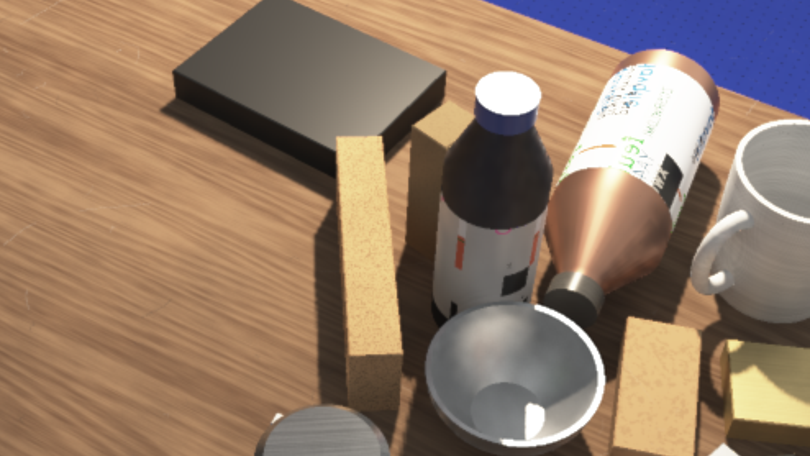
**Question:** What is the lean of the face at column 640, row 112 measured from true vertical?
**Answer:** About 83 degrees

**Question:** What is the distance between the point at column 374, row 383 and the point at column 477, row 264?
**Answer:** About 8.0 centimetres

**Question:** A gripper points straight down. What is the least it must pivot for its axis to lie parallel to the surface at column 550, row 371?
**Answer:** About 42 degrees

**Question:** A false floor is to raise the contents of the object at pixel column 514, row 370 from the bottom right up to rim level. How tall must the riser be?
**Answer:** About 3.7 centimetres

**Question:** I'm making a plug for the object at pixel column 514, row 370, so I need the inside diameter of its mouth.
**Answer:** About 8.5 centimetres

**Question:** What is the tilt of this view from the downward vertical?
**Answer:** About 43 degrees

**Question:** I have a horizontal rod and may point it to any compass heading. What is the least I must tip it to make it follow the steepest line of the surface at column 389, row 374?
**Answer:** About 90 degrees

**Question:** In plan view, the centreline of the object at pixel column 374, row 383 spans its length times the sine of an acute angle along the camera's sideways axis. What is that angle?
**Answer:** About 7 degrees

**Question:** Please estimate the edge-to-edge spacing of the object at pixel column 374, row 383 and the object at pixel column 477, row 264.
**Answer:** About 2.3 centimetres

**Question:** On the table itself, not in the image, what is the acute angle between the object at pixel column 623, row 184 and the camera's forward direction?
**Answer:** About 21 degrees

